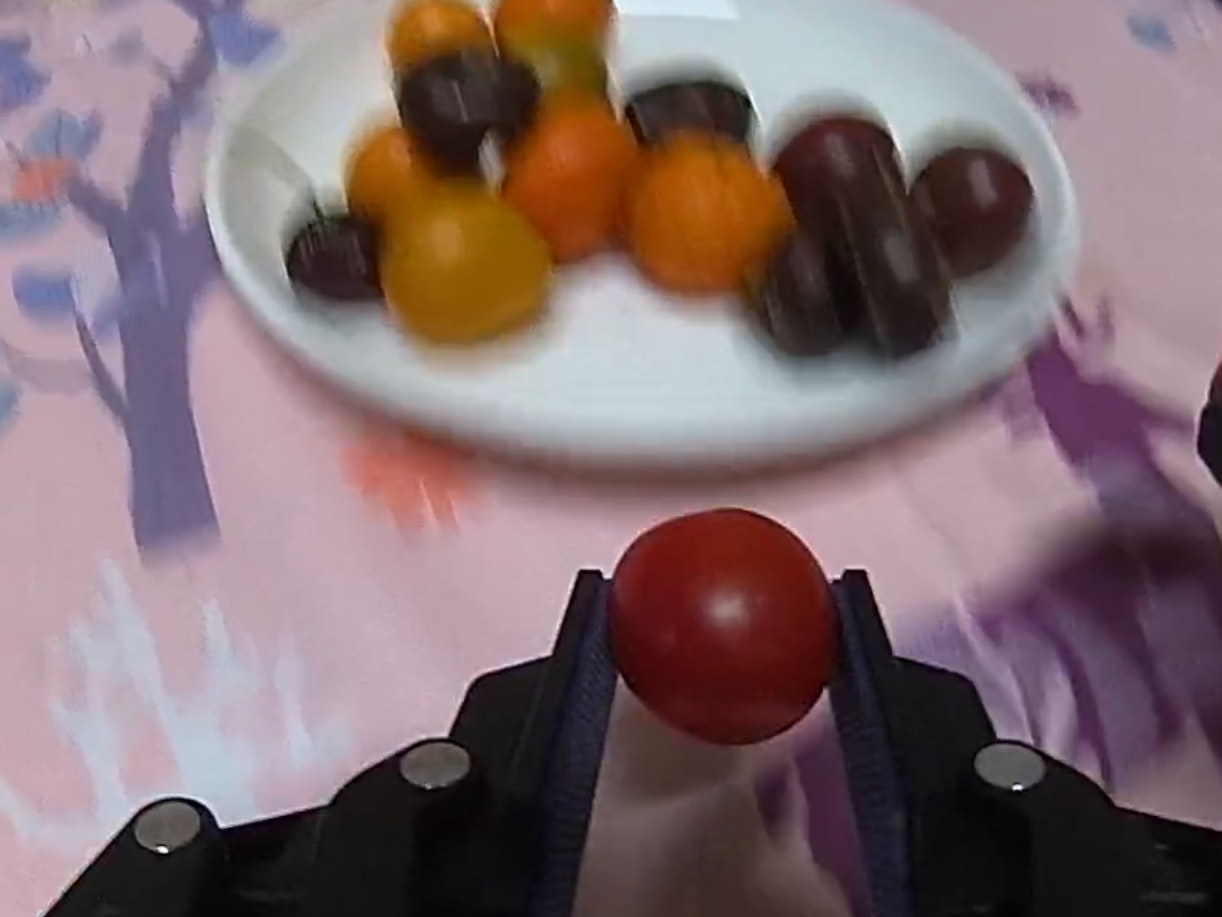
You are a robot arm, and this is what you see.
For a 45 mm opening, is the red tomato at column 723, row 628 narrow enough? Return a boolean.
true

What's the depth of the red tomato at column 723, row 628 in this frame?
~0.103 m

